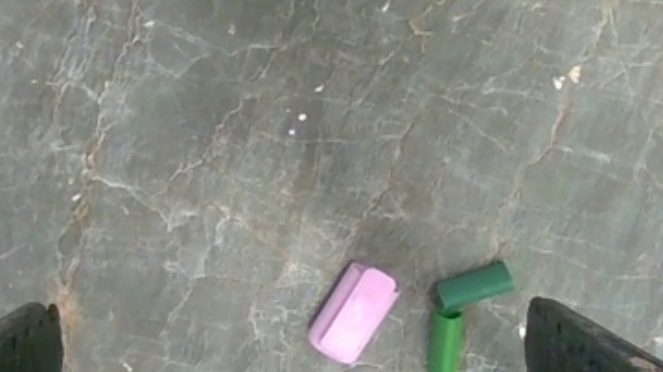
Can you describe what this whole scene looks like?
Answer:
The view looks down on a grey-green stone-like surface crossed by pale and brownish veins or cracks. A pink, rounded rectangular object lies near the bottom, with two green cylindrical pieces to its right. Dark gripper tips show at the lower left and lower right edges.
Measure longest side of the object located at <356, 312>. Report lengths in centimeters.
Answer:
The longest visible dimension of the object located at <356, 312> is 4.3 centimetres.
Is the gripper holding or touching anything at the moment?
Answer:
No, the gripper looks open and empty.
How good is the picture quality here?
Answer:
The image is evenly lit but a little soft, with fine details slightly blurred.
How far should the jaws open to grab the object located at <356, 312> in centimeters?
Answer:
A gripper closing on the object located at <356, 312> needs an opening of about 2.4 centimetres.
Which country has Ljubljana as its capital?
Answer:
Slovenia
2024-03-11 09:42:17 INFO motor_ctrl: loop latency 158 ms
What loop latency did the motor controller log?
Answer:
158 ms
